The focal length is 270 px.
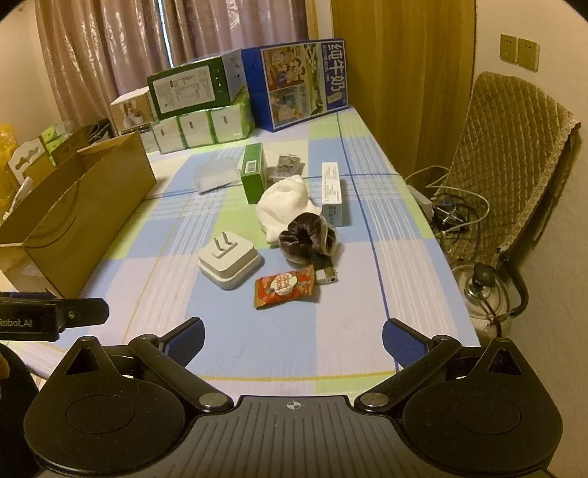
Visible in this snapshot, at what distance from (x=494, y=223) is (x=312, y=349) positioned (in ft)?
2.351

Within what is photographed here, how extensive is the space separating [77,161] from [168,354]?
677 mm

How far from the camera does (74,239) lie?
323 mm

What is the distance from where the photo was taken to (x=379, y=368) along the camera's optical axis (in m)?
0.232

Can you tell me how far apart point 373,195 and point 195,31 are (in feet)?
5.107

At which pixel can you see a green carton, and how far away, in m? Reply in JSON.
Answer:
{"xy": [254, 173], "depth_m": 0.406}

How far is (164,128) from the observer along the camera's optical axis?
0.608 metres

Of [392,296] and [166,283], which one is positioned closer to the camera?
[392,296]

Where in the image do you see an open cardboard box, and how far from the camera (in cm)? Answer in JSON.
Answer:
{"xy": [74, 210], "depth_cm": 31.7}

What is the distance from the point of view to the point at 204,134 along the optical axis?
2.063 ft

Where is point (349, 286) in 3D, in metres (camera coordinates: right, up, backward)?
(0.064, -0.037, -0.305)

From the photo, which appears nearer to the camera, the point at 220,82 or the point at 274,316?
the point at 274,316

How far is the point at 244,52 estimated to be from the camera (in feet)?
1.765

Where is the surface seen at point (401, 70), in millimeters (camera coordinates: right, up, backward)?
(350, 592, -691)

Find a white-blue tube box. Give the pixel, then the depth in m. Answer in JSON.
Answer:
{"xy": [332, 193], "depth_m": 0.370}

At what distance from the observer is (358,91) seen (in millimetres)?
750

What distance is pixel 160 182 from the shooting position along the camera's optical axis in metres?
0.548

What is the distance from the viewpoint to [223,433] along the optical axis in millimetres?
46

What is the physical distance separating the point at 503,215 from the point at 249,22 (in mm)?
1558

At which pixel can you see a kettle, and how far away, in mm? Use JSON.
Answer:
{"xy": [485, 294], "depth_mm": 419}

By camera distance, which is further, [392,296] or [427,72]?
[427,72]

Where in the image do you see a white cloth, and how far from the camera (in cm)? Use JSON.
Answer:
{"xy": [285, 202], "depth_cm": 36.5}

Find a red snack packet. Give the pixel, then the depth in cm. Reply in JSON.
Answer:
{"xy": [285, 287], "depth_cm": 29.2}
